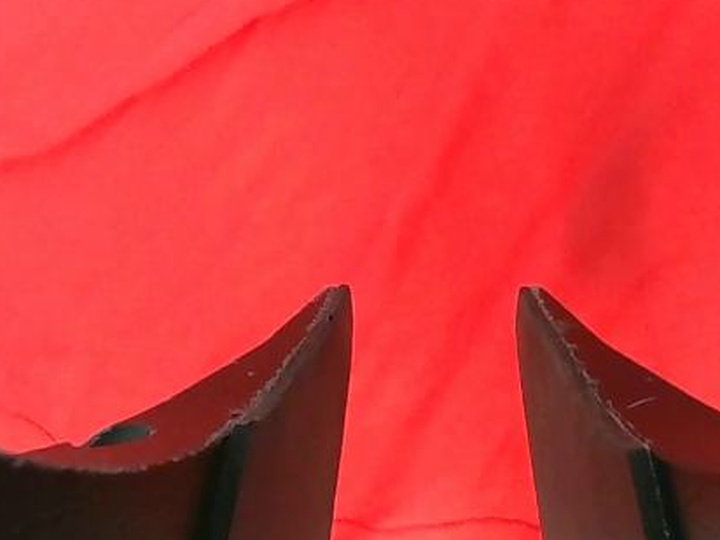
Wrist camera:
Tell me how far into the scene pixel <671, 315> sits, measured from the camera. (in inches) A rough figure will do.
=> Approximately 9 inches.
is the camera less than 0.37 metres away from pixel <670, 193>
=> yep
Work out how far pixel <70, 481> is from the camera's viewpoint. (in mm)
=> Somewhere near 48 millimetres.
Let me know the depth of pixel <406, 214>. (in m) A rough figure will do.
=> Approximately 0.27 metres.
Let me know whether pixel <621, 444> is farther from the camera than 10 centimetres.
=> nope
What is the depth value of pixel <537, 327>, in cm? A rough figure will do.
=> Roughly 12 centimetres.
